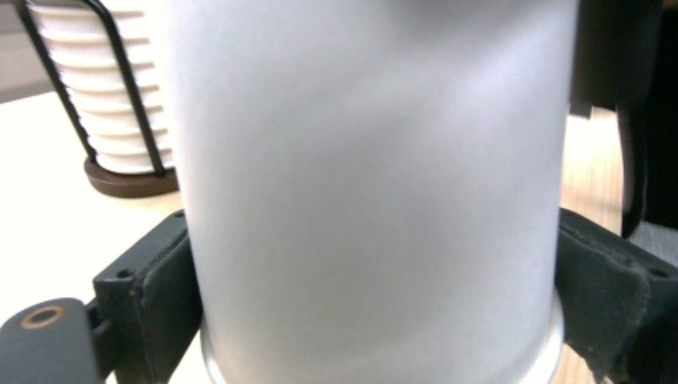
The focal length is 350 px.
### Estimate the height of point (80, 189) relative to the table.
Approximately 0.000 m.

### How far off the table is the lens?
Approximately 0.143 m.

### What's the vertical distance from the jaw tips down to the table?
Approximately 0.073 m.

